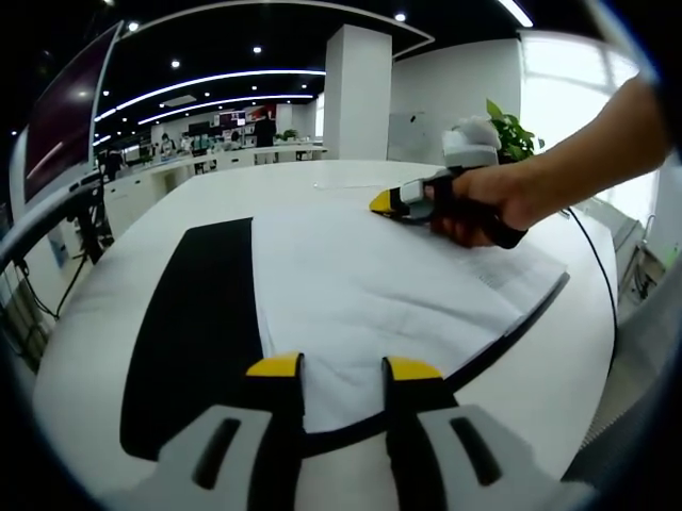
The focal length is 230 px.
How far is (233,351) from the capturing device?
4.79 inches

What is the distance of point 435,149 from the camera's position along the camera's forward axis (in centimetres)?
282.4

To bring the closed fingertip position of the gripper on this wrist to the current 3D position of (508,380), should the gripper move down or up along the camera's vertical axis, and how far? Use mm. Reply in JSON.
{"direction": "down", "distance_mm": 24}

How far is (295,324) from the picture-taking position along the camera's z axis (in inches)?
5.70

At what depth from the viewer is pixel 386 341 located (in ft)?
0.432

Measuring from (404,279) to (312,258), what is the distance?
3.56 inches

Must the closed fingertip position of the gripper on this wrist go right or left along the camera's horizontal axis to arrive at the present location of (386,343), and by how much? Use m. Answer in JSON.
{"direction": "right", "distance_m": 0.023}

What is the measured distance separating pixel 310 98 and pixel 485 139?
771.3cm

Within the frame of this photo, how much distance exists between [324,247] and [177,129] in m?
7.740

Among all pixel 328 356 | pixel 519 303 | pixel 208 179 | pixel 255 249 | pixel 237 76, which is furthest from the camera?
pixel 237 76

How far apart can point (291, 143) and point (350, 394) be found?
5.393 metres

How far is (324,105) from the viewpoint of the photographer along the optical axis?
2737 millimetres

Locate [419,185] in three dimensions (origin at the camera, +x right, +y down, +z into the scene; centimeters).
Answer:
(8.7, -7.9, 23.8)

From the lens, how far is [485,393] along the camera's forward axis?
0.096 metres

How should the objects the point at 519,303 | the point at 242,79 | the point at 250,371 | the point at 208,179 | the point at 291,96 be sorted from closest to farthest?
1. the point at 250,371
2. the point at 519,303
3. the point at 208,179
4. the point at 242,79
5. the point at 291,96

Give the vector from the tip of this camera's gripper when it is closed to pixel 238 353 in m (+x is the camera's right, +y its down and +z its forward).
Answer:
(-0.070, 0.004, 0.005)

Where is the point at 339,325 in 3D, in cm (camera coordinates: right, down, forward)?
(-0.3, 4.7, 14.5)

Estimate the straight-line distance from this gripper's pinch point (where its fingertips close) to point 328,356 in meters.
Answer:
0.014

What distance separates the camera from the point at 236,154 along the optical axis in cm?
192.8

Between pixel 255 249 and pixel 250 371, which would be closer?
pixel 250 371

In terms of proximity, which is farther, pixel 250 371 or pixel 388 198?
pixel 388 198

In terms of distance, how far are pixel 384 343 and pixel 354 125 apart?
9.716 ft

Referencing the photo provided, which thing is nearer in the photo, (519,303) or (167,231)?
(519,303)

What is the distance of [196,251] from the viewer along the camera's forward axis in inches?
9.02

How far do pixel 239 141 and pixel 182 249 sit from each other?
4.752 m

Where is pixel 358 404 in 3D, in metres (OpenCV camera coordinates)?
(0.008, 0.076, 0.096)

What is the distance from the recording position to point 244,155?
196.3cm
